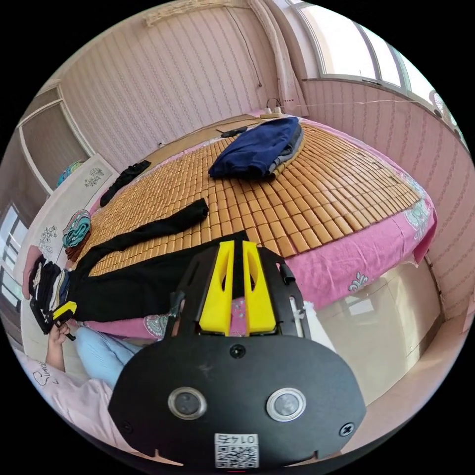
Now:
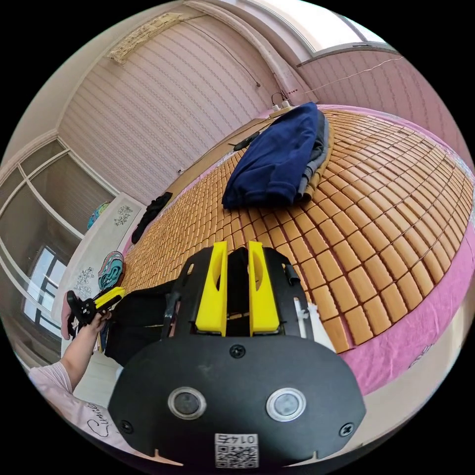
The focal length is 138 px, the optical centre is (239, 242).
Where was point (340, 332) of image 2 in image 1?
[286, 243]
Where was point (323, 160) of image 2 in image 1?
[289, 158]
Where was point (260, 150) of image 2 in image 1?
[247, 141]
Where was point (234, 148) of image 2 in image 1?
[222, 135]
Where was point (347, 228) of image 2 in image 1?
[294, 195]
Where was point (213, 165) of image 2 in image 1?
[198, 144]
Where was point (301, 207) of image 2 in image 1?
[268, 182]
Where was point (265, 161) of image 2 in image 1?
[250, 148]
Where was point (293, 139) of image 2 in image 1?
[273, 139]
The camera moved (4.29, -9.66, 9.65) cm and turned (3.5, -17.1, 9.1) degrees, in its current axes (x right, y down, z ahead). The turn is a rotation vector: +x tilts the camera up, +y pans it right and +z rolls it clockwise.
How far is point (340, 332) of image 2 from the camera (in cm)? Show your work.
In image 1: (286, 243)
Lens distortion: too large to triangulate
Depth by eye ≈ 10.3 cm
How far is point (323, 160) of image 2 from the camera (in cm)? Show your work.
In image 1: (289, 158)
Lens distortion: too large to triangulate
Depth by eye ≈ 22.2 cm
